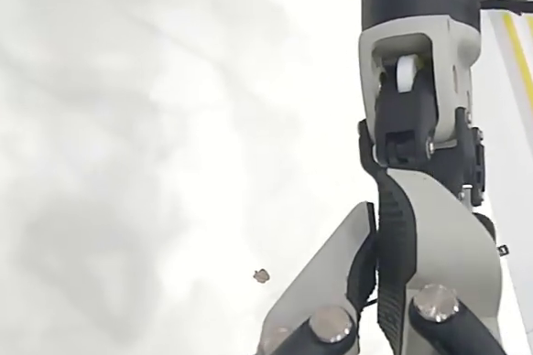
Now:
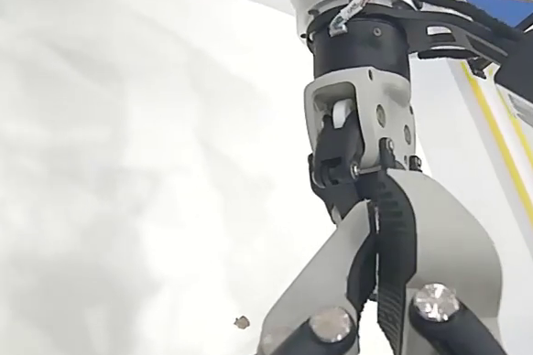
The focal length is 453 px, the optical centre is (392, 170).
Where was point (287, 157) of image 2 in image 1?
[315, 94]
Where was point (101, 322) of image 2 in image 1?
[111, 270]
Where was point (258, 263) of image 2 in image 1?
[282, 210]
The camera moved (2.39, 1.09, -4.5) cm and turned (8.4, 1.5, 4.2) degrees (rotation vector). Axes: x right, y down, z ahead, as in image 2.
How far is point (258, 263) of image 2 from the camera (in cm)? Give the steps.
In image 1: (282, 210)
Lens distortion: small
Corrected for the turn = (282, 210) rotated by (-8.4, -1.5, -4.2) degrees = (272, 288)
Parallax in y = 288 - 263 = 25 px
Pixels from centre = 288 - 170 = 118 px
Depth = (focal length × move down - pixels from centre × move ahead) / parallax = (453 × 1.09 - 118 × (-4.5)) / 25 = (493.77 - (-531)) / 25 = 1024.77 / 25 = 41.0 cm
